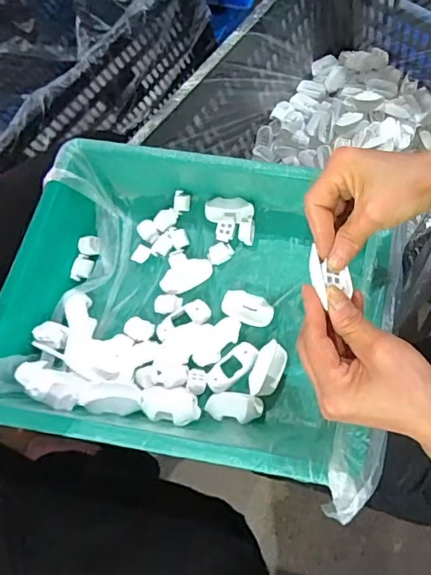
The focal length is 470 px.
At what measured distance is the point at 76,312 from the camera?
0.528 metres

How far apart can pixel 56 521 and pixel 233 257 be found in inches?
11.94

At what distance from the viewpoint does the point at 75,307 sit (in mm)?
529

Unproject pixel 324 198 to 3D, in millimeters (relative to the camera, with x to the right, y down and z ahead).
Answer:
(77, -64, 315)

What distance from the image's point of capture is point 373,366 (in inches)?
11.37

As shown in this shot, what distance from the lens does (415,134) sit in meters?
0.689

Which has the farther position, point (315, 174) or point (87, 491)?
point (87, 491)

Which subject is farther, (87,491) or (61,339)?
(87,491)

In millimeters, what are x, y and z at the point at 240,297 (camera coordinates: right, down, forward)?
(31, 4, 495)

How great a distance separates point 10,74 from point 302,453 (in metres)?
1.087

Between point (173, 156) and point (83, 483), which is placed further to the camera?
point (83, 483)

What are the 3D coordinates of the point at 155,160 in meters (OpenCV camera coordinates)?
(-0.055, -0.137, 0.501)

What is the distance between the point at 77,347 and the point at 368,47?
2.098ft

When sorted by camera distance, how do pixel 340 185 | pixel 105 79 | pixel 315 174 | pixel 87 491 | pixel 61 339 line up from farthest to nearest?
pixel 105 79 → pixel 87 491 → pixel 61 339 → pixel 315 174 → pixel 340 185

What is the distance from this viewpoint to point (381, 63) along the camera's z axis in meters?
0.712

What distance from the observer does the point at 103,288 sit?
1.803 feet

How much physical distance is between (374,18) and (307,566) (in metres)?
1.000

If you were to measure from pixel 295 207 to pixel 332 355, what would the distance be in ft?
0.802

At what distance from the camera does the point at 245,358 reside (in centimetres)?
47.8

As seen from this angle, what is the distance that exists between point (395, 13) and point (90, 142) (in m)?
0.481

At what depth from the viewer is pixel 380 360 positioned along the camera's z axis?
0.287 meters

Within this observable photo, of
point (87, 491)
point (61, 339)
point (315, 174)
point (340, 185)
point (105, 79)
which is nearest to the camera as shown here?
point (340, 185)

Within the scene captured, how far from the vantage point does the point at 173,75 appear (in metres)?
1.019
